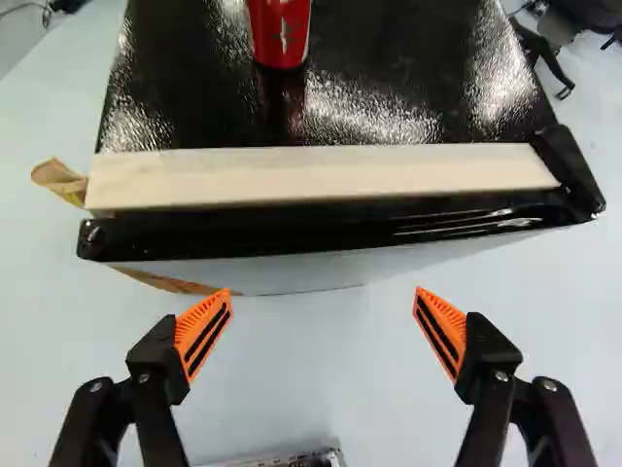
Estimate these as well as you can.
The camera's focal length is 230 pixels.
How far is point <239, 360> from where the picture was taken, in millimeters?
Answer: ~859 mm.
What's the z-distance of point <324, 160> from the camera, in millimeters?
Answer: ~211 mm.
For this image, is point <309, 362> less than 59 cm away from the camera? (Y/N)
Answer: N.
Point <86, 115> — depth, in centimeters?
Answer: ~104.9 cm.
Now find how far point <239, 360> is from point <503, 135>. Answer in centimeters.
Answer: ~96.1 cm.
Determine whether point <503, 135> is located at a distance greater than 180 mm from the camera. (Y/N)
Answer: Y.
